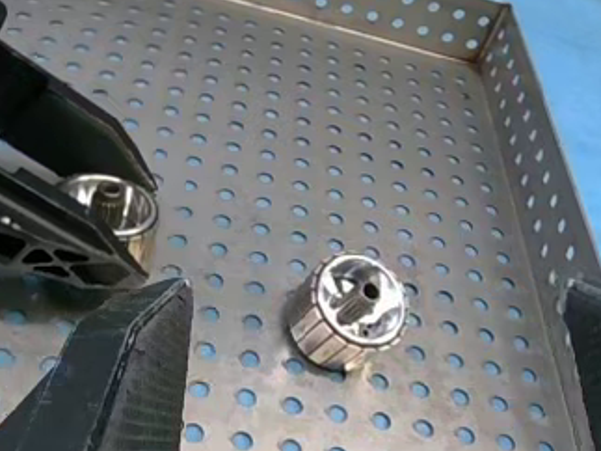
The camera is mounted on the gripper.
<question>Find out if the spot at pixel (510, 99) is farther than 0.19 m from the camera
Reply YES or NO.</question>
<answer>YES</answer>
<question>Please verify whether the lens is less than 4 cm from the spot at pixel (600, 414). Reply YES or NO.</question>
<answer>NO</answer>
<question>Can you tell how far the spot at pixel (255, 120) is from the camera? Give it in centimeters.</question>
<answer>Its depth is about 32.4 cm.</answer>
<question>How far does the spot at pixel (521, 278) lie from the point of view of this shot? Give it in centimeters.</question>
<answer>Somewhere near 30.3 cm.</answer>
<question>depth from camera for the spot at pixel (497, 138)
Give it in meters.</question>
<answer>About 0.370 m from the camera.</answer>
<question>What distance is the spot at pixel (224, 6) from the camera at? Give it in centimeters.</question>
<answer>Roughly 38.1 cm.</answer>
